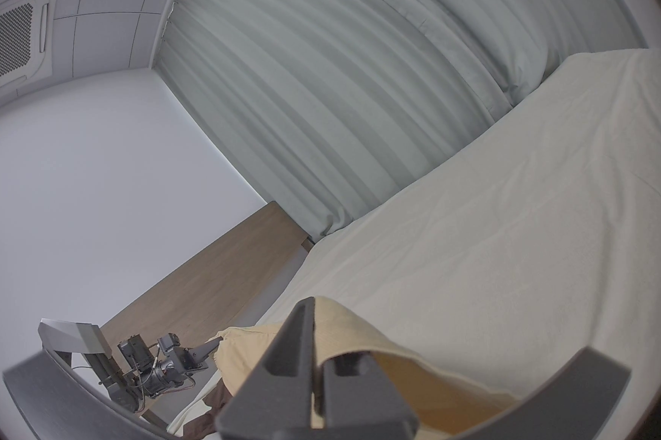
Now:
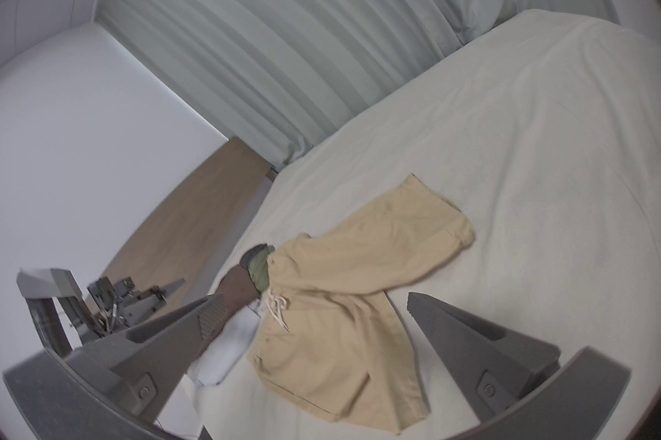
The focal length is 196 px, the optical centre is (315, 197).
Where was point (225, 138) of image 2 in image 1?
[264, 202]
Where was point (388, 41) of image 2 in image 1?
[435, 108]
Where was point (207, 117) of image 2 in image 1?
[248, 179]
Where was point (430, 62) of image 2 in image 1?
[479, 128]
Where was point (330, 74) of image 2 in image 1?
[374, 145]
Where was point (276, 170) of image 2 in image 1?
[313, 241]
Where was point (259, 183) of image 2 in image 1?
[293, 253]
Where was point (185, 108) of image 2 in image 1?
[227, 168]
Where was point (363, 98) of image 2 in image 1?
[409, 170]
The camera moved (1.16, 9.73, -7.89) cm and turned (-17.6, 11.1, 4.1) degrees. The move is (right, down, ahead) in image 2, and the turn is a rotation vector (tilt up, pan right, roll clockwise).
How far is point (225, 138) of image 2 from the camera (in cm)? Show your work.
In image 1: (264, 202)
Lens distortion: too large to triangulate
Depth by eye: about 145.4 cm
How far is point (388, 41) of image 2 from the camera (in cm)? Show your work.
In image 1: (435, 108)
Lens distortion: too large to triangulate
Depth by eye: about 81.7 cm
